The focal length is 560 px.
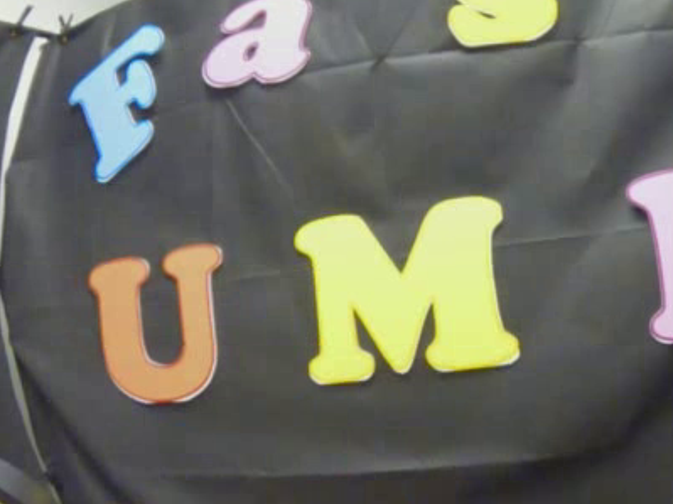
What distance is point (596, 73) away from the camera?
32.08 inches

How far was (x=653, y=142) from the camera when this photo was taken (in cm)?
75.6

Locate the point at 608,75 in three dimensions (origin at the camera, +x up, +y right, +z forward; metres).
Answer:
(0.362, 0.429, 0.804)

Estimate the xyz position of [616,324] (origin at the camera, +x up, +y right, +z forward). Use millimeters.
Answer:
(-122, 415, 721)

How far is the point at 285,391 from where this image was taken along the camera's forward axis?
904 mm

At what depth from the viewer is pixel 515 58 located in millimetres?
868

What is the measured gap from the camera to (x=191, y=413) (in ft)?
3.118

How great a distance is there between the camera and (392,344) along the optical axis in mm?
856

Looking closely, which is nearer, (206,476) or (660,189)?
(660,189)

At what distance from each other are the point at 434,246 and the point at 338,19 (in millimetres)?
558

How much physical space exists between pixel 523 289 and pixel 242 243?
1.645 feet

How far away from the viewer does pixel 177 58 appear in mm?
1035

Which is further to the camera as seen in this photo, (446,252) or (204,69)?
(204,69)

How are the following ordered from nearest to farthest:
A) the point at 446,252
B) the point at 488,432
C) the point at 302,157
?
the point at 488,432
the point at 446,252
the point at 302,157

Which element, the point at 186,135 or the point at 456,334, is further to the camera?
the point at 186,135

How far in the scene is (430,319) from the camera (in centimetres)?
84.3

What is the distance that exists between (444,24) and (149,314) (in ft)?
2.605

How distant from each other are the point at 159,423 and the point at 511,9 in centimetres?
107.3

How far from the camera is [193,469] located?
93.7 cm

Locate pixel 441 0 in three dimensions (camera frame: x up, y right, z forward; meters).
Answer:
(0.546, 0.142, 0.935)

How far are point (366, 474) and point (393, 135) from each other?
2.100 ft

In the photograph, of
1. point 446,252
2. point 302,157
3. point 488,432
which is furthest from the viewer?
point 302,157

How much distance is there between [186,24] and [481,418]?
1.056 m
